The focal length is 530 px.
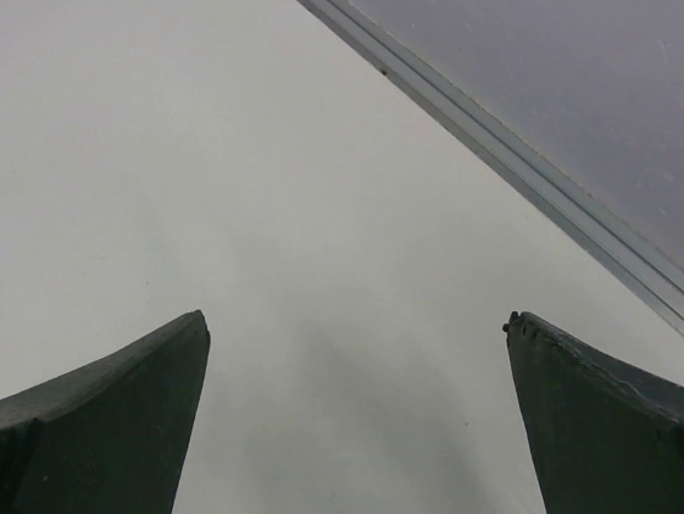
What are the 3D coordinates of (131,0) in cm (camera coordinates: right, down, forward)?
(-14.6, -17.8, 37.3)

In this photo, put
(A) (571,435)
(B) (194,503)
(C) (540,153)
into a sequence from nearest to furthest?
1. (A) (571,435)
2. (B) (194,503)
3. (C) (540,153)

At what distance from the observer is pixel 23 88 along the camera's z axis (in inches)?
12.84

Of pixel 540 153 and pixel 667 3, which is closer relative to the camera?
pixel 667 3

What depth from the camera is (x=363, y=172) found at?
281mm

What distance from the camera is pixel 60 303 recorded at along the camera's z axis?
24.4cm

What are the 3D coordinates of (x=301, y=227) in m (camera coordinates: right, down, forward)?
(-0.020, -0.014, 0.262)

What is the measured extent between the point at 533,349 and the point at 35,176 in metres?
0.273

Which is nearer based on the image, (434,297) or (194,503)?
(194,503)

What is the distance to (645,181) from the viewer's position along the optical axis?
0.937ft

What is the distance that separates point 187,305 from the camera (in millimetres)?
241

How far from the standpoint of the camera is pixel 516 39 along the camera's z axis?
12.18 inches

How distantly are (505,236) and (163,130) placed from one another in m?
0.197

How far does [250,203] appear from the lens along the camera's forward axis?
10.70 inches

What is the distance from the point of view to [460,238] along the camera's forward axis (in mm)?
257

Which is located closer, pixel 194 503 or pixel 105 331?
pixel 194 503

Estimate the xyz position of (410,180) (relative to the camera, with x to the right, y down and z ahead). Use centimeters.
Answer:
(3.6, -4.0, 27.7)

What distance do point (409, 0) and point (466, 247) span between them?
0.688 feet

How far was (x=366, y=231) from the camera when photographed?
0.260 m

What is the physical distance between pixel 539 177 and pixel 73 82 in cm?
28.8

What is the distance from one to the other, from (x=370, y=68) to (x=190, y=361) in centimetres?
24.5

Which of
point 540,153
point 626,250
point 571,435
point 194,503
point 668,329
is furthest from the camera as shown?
point 540,153

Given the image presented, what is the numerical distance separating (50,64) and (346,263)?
240 mm
